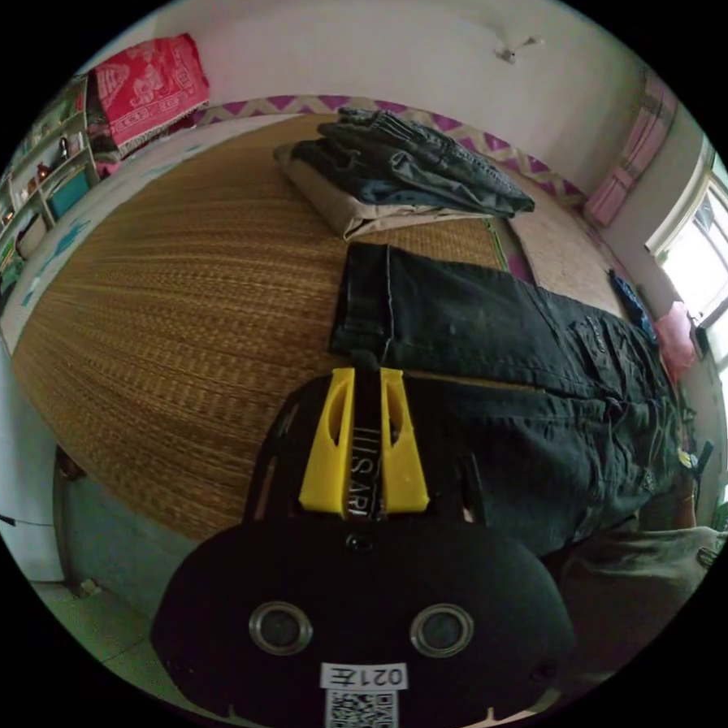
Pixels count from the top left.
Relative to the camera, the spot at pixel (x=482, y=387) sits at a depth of 0.217 m.
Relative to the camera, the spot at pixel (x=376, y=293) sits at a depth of 0.242 m.
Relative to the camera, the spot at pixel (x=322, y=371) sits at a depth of 0.201 m.
